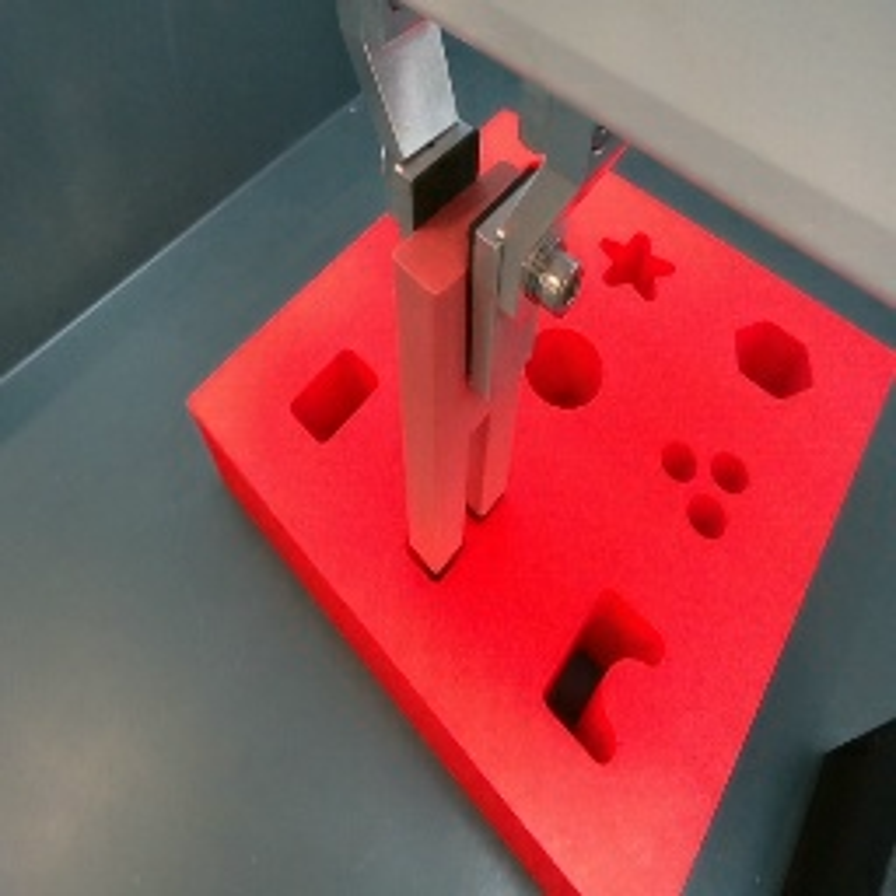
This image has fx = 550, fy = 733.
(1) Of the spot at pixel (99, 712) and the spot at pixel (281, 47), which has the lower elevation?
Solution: The spot at pixel (99, 712).
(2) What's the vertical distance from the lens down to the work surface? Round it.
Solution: 23 centimetres.
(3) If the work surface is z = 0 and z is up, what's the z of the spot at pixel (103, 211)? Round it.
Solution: 3 centimetres.
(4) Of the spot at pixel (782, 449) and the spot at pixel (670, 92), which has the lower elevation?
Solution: The spot at pixel (782, 449).
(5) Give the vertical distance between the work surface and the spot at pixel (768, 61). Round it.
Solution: 20 centimetres.
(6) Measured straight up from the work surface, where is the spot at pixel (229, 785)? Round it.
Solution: 0 centimetres.
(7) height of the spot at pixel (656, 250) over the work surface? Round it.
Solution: 5 centimetres.
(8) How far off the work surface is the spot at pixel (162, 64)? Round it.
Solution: 7 centimetres.
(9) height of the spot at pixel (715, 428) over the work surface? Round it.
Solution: 5 centimetres.
